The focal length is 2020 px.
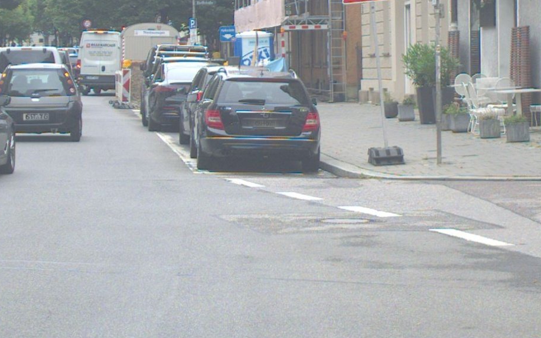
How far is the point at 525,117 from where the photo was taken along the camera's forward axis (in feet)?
105

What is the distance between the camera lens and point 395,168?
27.7 meters

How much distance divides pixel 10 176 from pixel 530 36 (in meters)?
16.7

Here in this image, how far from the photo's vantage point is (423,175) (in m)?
26.8

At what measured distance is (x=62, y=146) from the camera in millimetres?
34853

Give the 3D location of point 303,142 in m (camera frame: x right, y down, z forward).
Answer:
(0.47, -0.37, 28.38)

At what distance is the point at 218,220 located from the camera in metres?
19.4

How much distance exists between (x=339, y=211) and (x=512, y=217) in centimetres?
188

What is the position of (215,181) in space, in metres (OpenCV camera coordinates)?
(-0.71, 0.15, 25.93)

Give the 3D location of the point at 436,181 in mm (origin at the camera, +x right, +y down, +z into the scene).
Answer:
(2110, 152, 25742)

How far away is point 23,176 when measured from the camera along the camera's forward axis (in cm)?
2697

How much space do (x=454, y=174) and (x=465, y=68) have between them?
42.4ft

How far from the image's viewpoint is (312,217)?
19.6m

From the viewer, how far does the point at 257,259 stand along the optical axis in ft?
52.4

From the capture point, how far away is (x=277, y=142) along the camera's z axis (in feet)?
92.8
